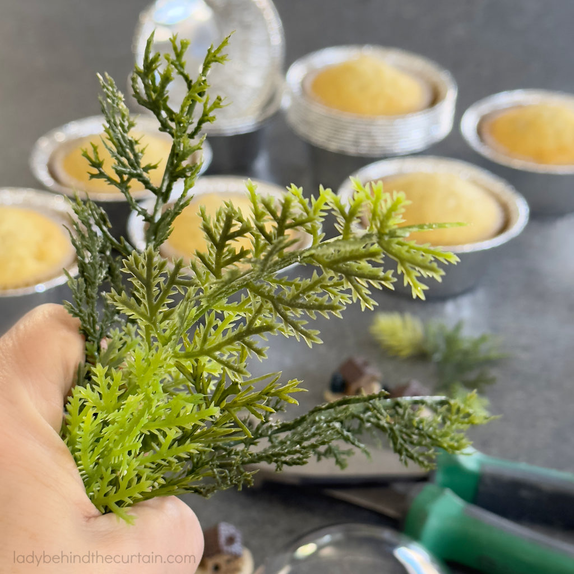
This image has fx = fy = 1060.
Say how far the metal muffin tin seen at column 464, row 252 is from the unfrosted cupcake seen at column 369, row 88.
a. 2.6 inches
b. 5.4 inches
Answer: b
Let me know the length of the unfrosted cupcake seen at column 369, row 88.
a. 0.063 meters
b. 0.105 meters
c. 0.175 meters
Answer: a
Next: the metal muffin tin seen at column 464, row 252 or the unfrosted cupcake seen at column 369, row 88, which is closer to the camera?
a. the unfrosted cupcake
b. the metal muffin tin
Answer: b
